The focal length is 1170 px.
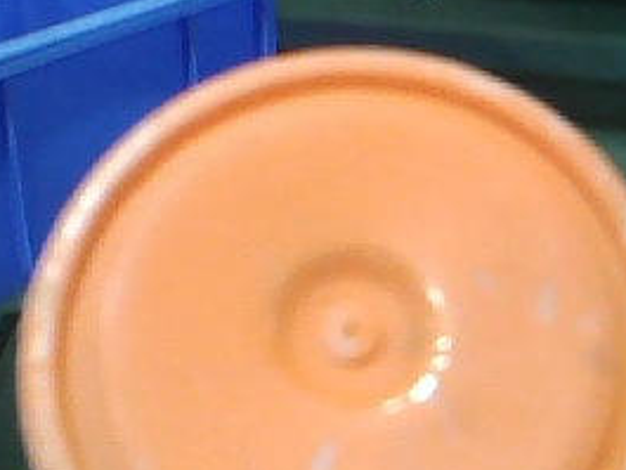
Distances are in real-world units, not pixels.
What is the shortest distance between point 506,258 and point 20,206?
0.76 meters

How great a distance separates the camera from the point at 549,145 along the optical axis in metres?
0.10

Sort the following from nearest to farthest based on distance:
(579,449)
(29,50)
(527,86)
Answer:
1. (579,449)
2. (29,50)
3. (527,86)

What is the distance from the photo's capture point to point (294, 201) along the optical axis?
103mm

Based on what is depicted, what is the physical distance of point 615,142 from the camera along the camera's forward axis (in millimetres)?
1002

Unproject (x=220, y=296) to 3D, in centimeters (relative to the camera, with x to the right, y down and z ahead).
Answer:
(-0.8, 0.5, 9.8)

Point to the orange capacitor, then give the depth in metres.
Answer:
(350, 355), 0.097 metres

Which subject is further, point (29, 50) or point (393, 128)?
point (29, 50)

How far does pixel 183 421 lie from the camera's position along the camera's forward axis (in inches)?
3.61

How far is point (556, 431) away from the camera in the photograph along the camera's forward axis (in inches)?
3.50

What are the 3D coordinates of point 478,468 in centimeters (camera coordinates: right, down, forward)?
(1.2, 1.7, 8.9)

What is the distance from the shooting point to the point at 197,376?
3.71 inches

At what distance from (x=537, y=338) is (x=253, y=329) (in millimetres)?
23

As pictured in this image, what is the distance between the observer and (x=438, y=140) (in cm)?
10.3

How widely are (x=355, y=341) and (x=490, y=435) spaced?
0.045 ft

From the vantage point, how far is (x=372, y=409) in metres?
0.09

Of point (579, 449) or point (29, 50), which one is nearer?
point (579, 449)
